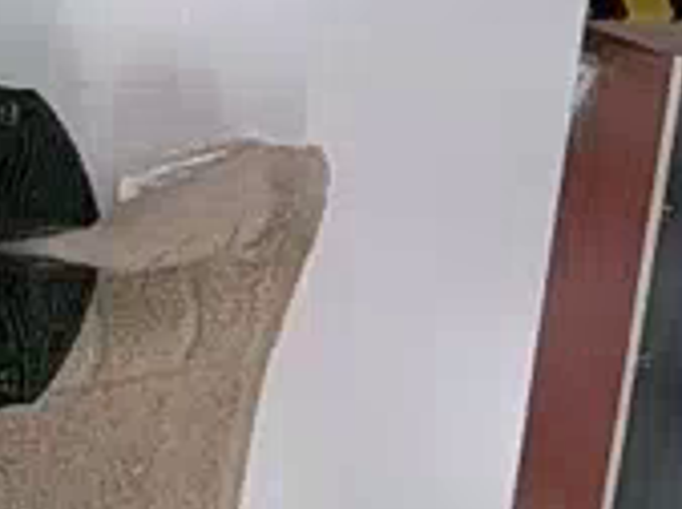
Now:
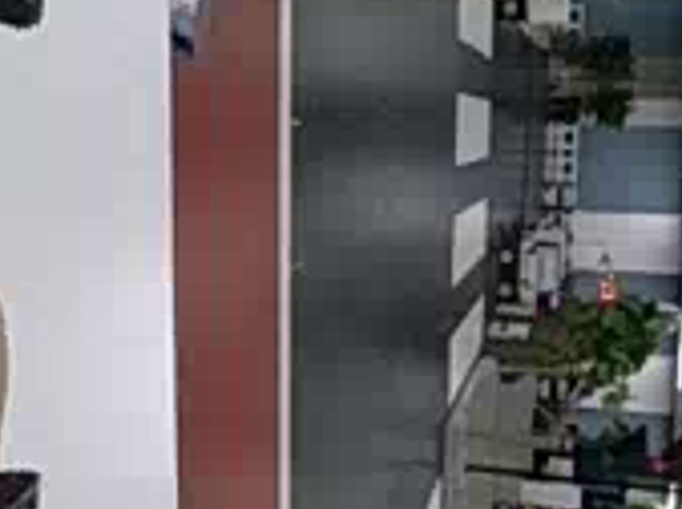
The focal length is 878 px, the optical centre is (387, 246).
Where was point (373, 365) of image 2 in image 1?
out of view
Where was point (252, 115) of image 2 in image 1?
[622, 198]
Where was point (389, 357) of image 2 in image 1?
out of view
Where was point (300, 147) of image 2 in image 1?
[668, 231]
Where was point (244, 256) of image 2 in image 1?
[591, 342]
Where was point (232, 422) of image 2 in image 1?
[551, 508]
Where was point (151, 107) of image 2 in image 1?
[507, 467]
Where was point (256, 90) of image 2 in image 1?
[630, 174]
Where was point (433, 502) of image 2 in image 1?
out of view
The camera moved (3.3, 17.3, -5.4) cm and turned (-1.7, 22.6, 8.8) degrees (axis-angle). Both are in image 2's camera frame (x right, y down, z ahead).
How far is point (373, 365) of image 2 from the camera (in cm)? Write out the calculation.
Match in image 1: out of view, so can't triangulate
Estimated depth ≈ 459.1 cm
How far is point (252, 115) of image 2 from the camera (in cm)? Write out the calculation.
Match in image 1: (622, 198)
Lens distortion: small
With the camera's turn undone = (622, 198) rotated by (1.7, -22.6, -8.8) degrees = (259, 165)
Parallax in y = 165 - 115 = 50 px
Pixels from centre = 165 - 246 = -81 px
Depth = (focal length × move down - pixels from centre × move ahead) / parallax = (878 × 17.3 - (-81) × (-5.4)) / 50 = (15189.4 - 437.4) / 50 = 14752 / 50 = 295.0 cm
